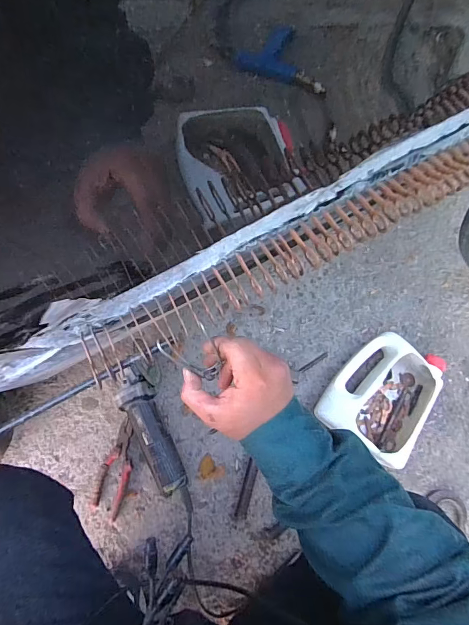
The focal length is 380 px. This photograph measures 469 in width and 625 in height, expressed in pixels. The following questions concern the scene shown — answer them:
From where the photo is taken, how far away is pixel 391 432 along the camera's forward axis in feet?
2.504

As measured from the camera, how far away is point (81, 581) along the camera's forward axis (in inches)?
18.06

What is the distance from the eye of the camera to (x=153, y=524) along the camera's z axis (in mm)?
723

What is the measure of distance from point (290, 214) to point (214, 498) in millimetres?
577

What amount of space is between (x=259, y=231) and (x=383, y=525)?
29.7 cm

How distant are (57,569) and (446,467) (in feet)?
2.288

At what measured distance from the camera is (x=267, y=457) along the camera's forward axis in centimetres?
38.2

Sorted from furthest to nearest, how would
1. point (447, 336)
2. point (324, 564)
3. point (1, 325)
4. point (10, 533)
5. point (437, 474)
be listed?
point (447, 336)
point (437, 474)
point (10, 533)
point (324, 564)
point (1, 325)

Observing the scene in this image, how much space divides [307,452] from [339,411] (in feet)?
1.174

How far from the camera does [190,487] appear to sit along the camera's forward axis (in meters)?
0.745

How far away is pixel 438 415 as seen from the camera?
0.780 metres

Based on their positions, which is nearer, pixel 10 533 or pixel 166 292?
pixel 166 292

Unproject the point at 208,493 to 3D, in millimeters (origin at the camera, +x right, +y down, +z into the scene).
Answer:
(-50, 348, 737)

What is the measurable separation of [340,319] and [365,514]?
1.732 feet

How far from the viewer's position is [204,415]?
0.384 meters

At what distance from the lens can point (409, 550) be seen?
1.089 ft

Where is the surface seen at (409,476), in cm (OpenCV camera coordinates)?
(34.4, 32.2, 75.3)

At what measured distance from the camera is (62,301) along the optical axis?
0.305 metres

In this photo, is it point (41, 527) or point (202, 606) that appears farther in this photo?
point (202, 606)

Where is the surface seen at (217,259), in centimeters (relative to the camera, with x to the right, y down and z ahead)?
(-1.7, -5.3, 38.3)

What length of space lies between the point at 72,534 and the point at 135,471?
0.804 feet

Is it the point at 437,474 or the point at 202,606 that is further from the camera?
the point at 437,474

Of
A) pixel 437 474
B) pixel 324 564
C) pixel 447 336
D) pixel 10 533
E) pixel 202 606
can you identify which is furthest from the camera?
pixel 447 336
